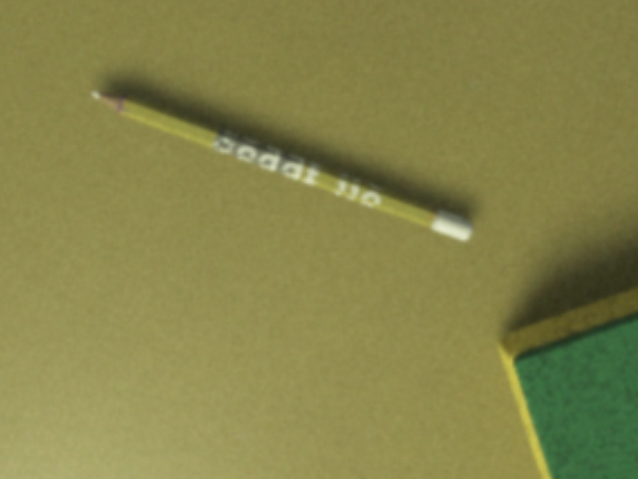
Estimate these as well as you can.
The spot at (x=23, y=399) and the pencil at pixel (x=287, y=164) sit about 13.0 cm from each other.
From where the picture was taken, the spot at (x=428, y=245) is about 35.8 cm away.
From the viewpoint of this photo, the spot at (x=477, y=408) is 37.3 cm away.
The direct distance between the spot at (x=612, y=408) and the spot at (x=413, y=104) works out to 12.4 cm.
